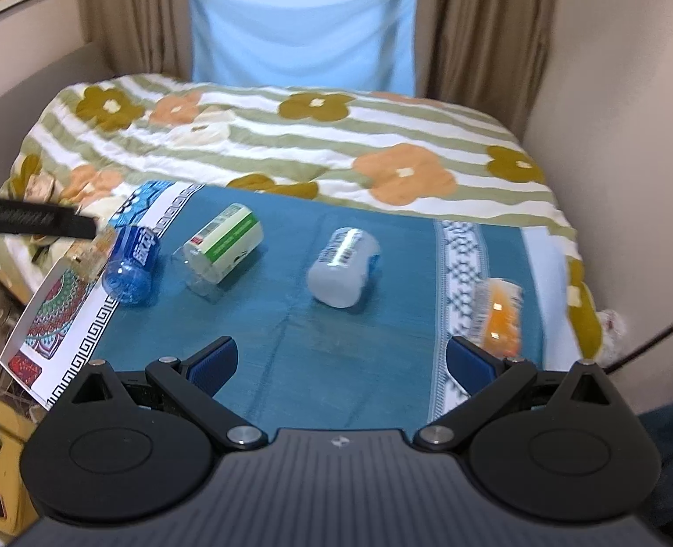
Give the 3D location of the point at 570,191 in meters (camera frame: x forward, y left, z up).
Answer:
(0.913, -0.829, 0.287)

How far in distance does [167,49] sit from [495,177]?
1.634 meters

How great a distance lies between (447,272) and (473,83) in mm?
1270

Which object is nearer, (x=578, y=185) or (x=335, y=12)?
(x=578, y=185)

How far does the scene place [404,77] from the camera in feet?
4.582

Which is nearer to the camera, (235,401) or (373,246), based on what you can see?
(235,401)

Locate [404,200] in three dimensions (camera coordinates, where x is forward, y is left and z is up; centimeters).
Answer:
(80.4, -17.2, 18.4)

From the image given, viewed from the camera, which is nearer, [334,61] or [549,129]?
[549,129]

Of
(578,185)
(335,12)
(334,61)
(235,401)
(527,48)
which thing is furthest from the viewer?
(334,61)

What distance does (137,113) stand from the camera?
1.076m

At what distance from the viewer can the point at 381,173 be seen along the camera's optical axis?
87.0 cm

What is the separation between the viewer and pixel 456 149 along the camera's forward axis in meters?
0.964

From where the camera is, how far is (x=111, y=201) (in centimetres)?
77.8

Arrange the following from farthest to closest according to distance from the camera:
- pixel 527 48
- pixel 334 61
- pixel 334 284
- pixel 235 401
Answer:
pixel 334 61 > pixel 527 48 > pixel 334 284 > pixel 235 401

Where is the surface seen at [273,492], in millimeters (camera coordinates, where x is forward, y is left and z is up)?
(43, 10, -35)

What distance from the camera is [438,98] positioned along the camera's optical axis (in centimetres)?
134.1

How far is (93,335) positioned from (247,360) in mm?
221

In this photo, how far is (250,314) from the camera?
1.205 ft

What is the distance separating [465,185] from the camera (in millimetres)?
836

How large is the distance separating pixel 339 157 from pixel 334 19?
35.47 inches

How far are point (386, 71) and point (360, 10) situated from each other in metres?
0.347

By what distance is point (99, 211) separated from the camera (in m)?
0.740

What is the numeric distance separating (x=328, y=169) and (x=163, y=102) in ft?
2.995
